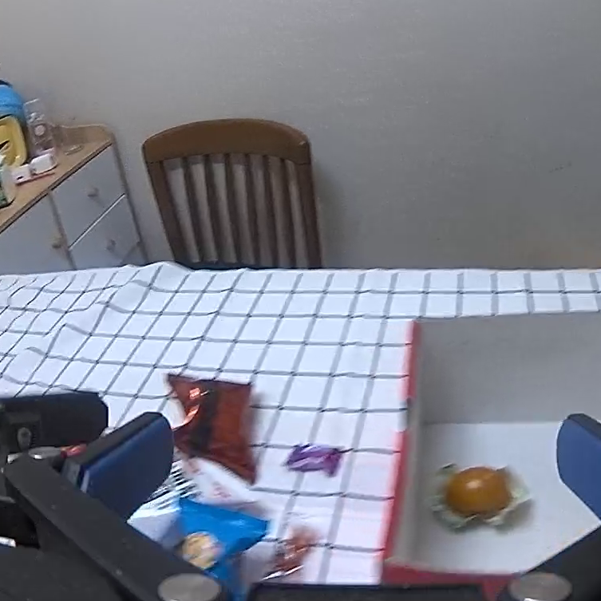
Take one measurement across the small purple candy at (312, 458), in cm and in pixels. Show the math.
Real size ~ 4.1 cm
Edges: (288, 455), (340, 462)
Size in pixels = sqrt((340 - 288)**2 + (462 - 455)**2) = 52 px
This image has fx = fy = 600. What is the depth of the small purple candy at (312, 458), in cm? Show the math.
Depth = focal length * real size / size in pixels = 600 * 4.1 / 52 = 47.3 cm
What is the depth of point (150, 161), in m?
1.269
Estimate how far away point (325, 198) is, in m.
1.325
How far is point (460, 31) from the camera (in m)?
1.109
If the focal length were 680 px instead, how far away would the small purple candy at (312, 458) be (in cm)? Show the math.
Depth = focal length * real size / size in pixels = 680 * 4.1 / 52 = 53.6 cm
